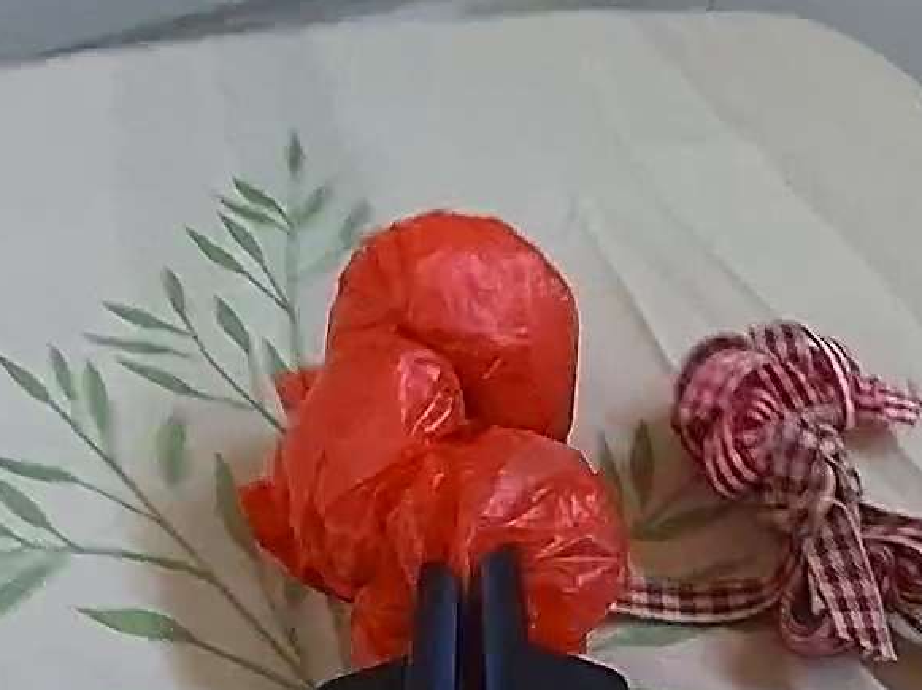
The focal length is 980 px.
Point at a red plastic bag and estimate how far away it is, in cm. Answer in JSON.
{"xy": [465, 289], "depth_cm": 14.7}
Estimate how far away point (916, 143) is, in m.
0.304
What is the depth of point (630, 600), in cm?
16.4
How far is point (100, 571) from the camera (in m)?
0.160
